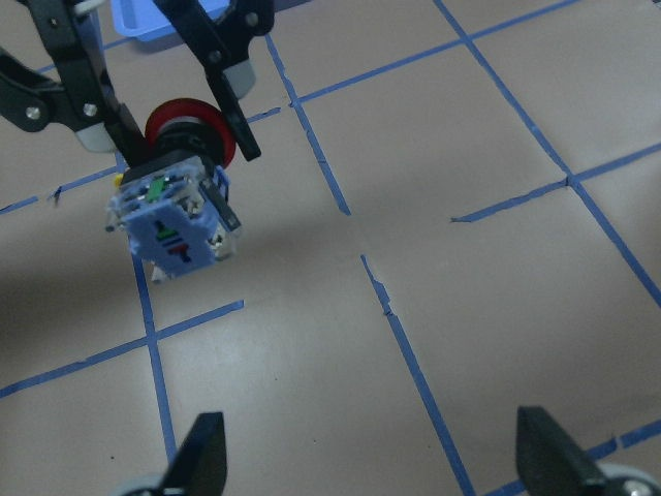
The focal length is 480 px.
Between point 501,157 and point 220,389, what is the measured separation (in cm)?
39.0

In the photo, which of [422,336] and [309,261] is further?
[309,261]

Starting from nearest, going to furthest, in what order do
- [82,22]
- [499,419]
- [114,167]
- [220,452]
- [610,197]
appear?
[220,452] < [82,22] < [499,419] < [610,197] < [114,167]

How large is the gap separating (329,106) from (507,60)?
0.231 meters

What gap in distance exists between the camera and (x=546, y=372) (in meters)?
0.434

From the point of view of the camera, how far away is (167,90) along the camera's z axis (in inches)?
25.99

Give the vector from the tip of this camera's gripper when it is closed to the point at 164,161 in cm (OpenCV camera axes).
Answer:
(-7.4, -9.0, 1.9)

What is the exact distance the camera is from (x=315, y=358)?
467mm

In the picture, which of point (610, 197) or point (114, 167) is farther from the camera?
point (114, 167)

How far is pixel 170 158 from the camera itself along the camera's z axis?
0.590 feet

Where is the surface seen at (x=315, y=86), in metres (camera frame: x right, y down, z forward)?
(-0.022, -0.211, 0.628)

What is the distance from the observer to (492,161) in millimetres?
541

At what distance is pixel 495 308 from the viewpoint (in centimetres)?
46.6

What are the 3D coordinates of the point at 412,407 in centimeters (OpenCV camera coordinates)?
(7.2, 14.5, 43.5)

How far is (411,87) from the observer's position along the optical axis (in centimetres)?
60.5

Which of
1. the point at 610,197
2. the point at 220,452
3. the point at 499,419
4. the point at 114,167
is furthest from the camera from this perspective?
the point at 114,167

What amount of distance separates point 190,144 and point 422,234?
35.7 cm

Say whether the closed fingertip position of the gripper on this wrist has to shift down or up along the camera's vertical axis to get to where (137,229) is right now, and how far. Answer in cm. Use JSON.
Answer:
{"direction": "up", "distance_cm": 6.4}

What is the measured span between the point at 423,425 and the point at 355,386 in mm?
69

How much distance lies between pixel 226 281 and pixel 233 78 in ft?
1.140

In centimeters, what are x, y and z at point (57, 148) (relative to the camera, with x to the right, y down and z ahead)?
(-36.7, -13.3, 63.9)

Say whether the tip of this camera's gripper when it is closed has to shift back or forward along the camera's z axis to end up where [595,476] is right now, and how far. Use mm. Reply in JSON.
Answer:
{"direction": "back", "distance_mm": 51}

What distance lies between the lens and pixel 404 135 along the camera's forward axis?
0.573m

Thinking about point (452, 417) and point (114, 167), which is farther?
point (114, 167)

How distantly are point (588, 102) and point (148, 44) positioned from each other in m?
0.604

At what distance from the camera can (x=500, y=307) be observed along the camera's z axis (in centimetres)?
46.6

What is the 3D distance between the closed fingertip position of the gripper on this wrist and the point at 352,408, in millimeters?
295
